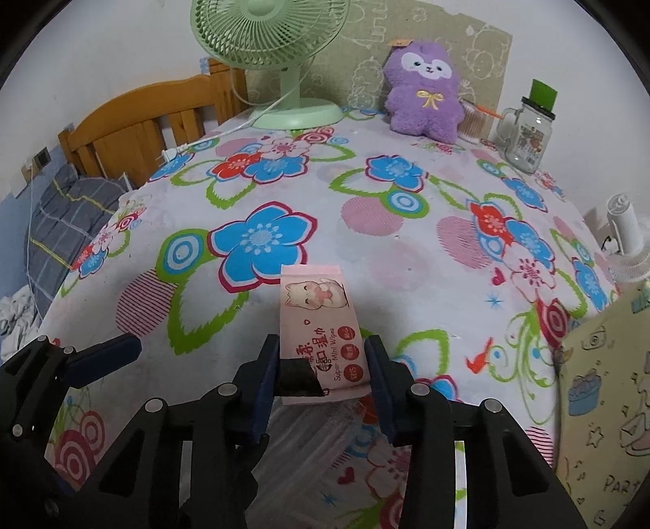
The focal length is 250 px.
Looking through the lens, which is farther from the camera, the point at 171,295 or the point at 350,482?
the point at 171,295

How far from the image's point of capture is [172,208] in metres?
0.219

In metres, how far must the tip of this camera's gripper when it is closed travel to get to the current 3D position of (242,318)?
0.056

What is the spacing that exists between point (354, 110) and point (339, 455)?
0.548 metres

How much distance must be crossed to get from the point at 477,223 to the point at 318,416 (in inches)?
8.74

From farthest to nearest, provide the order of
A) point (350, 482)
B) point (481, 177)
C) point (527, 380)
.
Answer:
point (481, 177), point (527, 380), point (350, 482)

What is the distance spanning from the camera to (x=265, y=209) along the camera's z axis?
212 millimetres

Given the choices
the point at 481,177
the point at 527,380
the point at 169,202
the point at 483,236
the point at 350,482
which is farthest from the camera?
the point at 481,177

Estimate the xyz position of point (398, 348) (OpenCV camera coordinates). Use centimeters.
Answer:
(4.4, 4.1, 13.8)

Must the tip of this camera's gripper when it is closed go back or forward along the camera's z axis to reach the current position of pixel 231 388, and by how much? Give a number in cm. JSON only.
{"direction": "back", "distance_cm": 5.3}

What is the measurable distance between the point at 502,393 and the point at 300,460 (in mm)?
126

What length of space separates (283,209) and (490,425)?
20.9cm

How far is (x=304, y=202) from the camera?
8.64 inches

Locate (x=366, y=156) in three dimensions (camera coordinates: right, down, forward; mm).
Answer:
(54, -152, 283)

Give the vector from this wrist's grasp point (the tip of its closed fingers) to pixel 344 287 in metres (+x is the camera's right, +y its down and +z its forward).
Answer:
(0.012, -0.032, 0.018)

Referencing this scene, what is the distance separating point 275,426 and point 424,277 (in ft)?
0.448

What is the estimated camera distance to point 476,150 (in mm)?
344

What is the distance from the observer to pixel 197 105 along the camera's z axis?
0.440 metres

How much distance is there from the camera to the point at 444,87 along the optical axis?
28.6 cm

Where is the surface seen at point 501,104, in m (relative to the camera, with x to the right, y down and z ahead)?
(0.388, -0.377, 0.336)

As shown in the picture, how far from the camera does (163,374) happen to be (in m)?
0.123

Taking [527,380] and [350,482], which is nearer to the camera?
[350,482]

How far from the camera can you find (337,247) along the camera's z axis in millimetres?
185

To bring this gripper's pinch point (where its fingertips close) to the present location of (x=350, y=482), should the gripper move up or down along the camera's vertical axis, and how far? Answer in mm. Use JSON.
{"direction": "down", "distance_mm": 63}

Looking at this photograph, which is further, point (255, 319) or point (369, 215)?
point (369, 215)

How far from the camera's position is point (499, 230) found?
0.679 feet

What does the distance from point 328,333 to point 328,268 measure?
56mm
